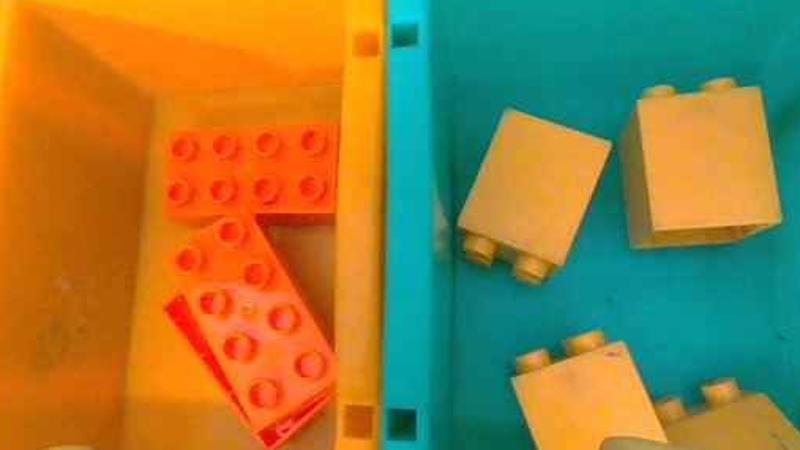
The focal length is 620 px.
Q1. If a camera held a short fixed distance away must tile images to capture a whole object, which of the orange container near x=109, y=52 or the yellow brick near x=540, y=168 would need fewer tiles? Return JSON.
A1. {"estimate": "the yellow brick"}

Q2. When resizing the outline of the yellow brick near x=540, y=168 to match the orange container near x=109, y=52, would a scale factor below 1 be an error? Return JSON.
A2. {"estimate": "yes"}

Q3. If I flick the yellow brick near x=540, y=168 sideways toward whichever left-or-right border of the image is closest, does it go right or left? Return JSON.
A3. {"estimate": "right"}

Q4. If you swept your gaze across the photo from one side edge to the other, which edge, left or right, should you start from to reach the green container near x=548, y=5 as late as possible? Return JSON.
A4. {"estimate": "left"}

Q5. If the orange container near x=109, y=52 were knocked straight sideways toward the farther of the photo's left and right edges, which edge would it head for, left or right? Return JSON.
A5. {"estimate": "right"}

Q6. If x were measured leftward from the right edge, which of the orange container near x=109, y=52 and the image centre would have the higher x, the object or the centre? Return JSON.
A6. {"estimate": "the object"}

